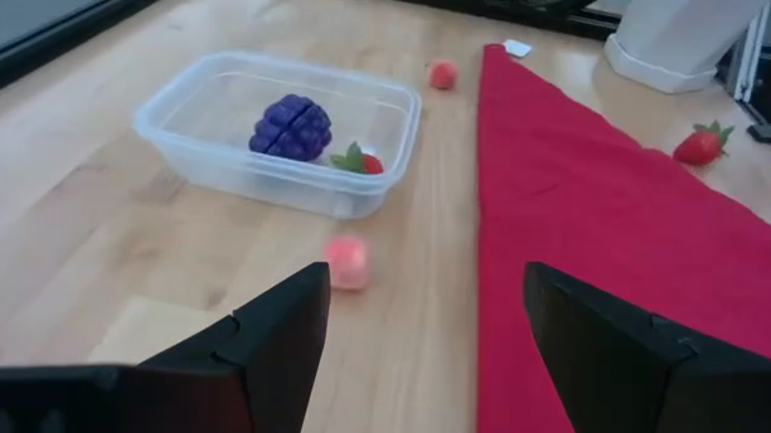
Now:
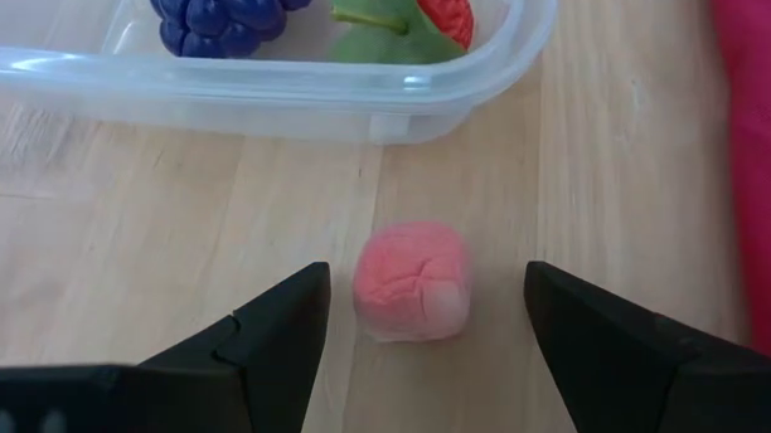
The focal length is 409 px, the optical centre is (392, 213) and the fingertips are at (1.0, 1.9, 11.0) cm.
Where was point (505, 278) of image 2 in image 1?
[385, 281]
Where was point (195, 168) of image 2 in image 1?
[243, 218]
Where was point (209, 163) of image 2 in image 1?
[252, 214]
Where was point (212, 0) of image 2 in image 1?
[291, 135]
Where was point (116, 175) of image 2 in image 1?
[200, 213]
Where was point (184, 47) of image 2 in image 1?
[268, 150]
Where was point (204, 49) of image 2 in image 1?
[277, 154]
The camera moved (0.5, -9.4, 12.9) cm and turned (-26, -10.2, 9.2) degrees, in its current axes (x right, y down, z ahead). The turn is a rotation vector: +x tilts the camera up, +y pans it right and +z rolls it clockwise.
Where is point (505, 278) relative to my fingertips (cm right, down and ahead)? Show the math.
In image 1: (385, 281)
Lens distortion: small
With the camera's turn undone = (385, 281) rotated by (26, 10.2, -9.2) degrees = (456, 85)
Parallax in y = 85 - 278 = -193 px
Pixels from centre = 85 - 213 = -128 px
Depth = (focal length × move down - pixels from centre × move ahead) / parallax = (409 × (-9.4) - (-128) × 12.9) / (-193) = (-3844.6 - (-1651.2)) / (-193) = -2193.4 / (-193) = 11.4 cm
Right of the camera = (x - centre x) × depth / focal length = (505 - 392) × 11.4 / 409 = 3.1 cm
Down from the camera = (y - centre y) × depth / focal length = (278 - 213) × 11.4 / 409 = 1.8 cm
From the fingertips = (right, down, depth) - fingertips = (3.1, 1.8, 11.4) - (1.0, 1.9, 11.0) = (2.1, -0.1, 0.4) cm
Is that point where the fingertips would close? maybe
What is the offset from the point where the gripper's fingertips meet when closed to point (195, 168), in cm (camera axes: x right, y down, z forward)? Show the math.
In image 1: (243, 218)
Lens distortion: small
With the camera's turn undone = (243, 218) rotated by (26, 10.2, -9.2) degrees = (300, 45)
Parallax in y = 45 - 168 = -123 px
Pixels from centre = 45 - 213 = -168 px
Depth = (focal length × move down - pixels from centre × move ahead) / parallax = (409 × (-9.4) - (-168) × 12.9) / (-123) = (-3844.6 - (-2167.2)) / (-123) = -1677.4 / (-123) = 13.6 cm
Right of the camera = (x - centre x) × depth / focal length = (195 - 392) × 13.6 / 409 = -6.6 cm
Down from the camera = (y - centre y) × depth / focal length = (168 - 213) × 13.6 / 409 = -1.5 cm
From the fingertips = (right, down, depth) - fingertips = (-6.6, -1.5, 13.6) - (1.0, 1.9, 11.0) = (-7.6, -3.4, 2.6) cm
Is that point where the fingertips would close? no
